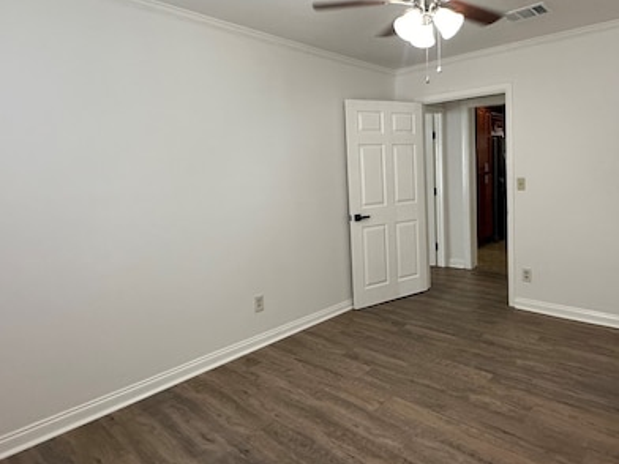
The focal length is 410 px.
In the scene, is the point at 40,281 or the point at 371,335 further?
the point at 371,335

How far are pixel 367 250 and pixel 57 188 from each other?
2.54 metres

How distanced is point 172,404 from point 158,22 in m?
2.40

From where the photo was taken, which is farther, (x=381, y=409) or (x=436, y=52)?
(x=436, y=52)

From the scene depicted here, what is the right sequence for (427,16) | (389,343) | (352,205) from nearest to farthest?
(427,16)
(389,343)
(352,205)

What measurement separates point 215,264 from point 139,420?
1036 mm

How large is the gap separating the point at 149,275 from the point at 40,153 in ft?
3.03

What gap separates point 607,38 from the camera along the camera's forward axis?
2.79m

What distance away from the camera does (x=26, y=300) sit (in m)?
2.41

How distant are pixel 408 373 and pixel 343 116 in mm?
2373

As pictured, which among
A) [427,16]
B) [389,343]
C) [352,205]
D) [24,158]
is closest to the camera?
[427,16]

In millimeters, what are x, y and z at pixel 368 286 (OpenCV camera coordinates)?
(624, 525, 4063)

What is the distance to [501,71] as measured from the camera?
344 centimetres

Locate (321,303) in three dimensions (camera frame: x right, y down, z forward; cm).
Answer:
(15, 65, 386)

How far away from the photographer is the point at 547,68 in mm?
3152

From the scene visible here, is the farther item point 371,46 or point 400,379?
point 371,46

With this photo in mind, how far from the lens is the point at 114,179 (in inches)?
103

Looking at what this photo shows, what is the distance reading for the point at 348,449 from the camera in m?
2.12

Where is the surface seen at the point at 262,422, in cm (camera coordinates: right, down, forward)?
(-23, 105, 243)

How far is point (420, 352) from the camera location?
303 cm

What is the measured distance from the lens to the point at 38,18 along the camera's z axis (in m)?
2.28

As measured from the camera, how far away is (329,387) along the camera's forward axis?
8.87 feet

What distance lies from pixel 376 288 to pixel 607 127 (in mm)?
2498
